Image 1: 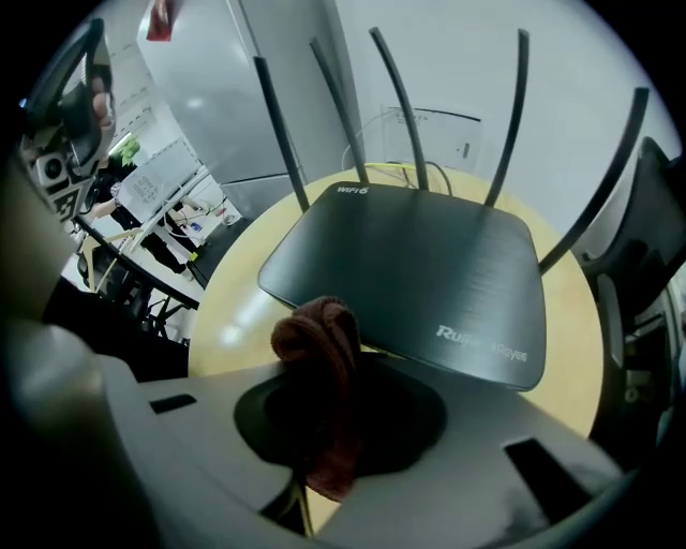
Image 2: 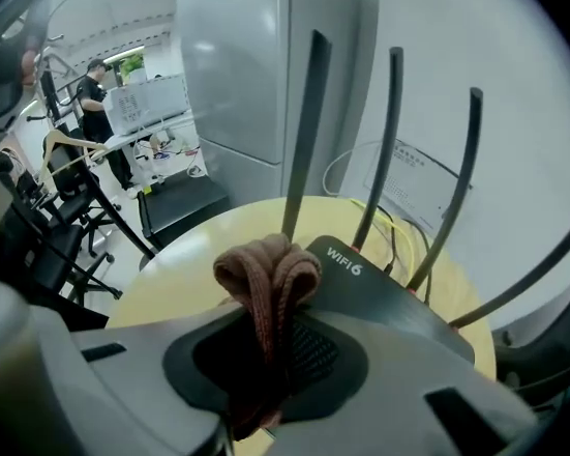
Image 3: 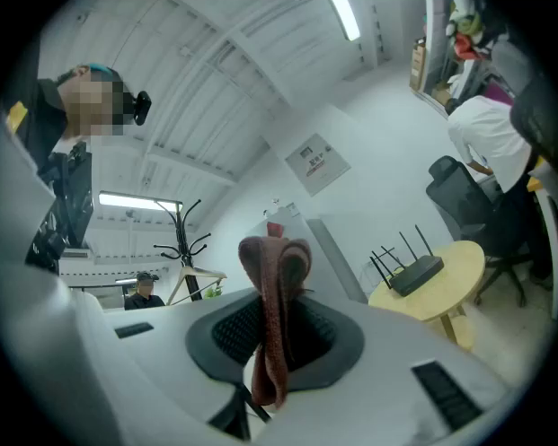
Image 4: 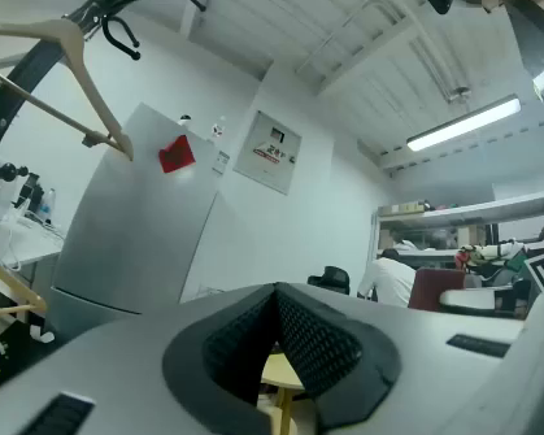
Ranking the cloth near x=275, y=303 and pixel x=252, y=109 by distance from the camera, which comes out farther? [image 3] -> Pixel x=252, y=109
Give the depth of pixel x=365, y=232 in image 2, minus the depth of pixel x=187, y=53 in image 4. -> -1.186 m
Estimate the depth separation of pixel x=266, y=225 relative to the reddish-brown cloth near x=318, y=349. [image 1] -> 0.185 m
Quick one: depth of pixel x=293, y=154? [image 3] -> 1.438 m
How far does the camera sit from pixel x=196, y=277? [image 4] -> 1.179 m
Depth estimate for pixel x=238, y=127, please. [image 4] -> 1.589 m
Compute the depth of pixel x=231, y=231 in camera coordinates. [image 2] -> 0.232 m
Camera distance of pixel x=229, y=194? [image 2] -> 0.717 m
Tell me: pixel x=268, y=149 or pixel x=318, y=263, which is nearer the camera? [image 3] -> Pixel x=318, y=263
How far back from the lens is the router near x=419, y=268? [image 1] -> 0.121 m
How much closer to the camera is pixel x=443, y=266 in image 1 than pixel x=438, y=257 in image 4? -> 1.708 m
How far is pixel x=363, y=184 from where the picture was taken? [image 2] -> 0.577 m
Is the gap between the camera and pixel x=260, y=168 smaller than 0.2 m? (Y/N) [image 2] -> N
